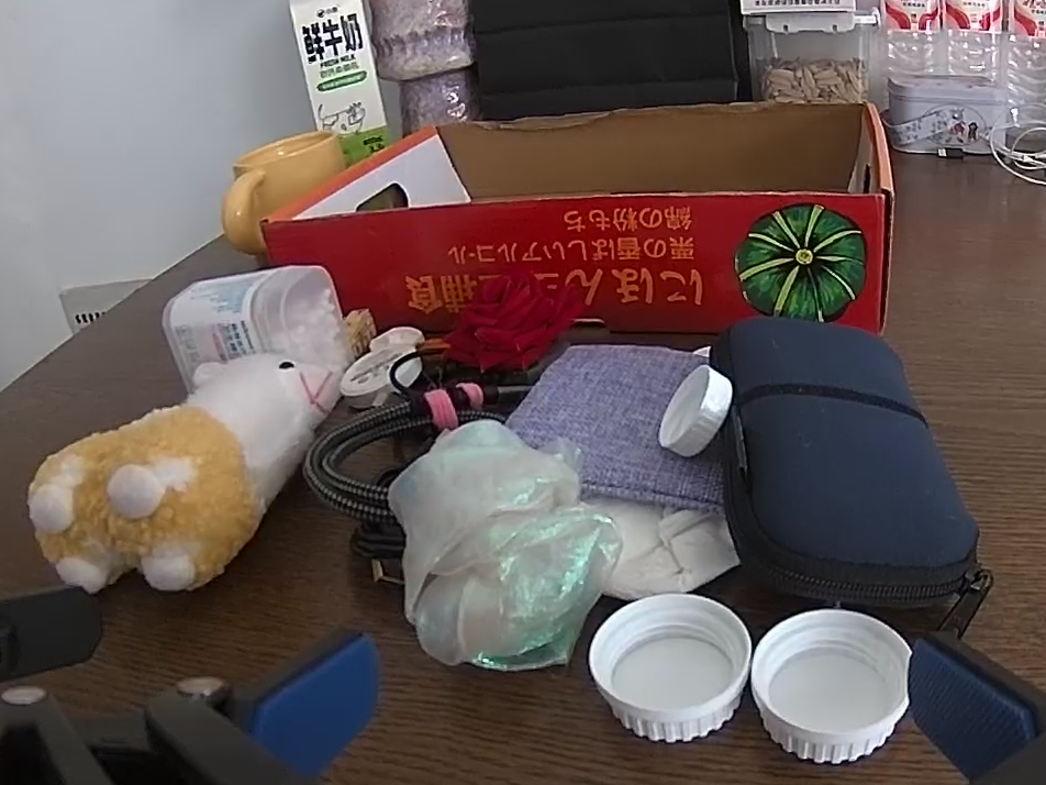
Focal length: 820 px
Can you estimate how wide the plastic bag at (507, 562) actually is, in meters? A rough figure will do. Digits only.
0.06
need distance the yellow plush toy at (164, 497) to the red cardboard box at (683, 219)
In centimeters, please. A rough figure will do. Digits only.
24
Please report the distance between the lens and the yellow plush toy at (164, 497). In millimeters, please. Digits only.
234
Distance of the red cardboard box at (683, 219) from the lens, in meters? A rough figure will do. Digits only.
0.35
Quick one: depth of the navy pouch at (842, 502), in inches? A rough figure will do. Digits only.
8
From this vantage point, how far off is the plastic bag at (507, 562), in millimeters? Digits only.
203
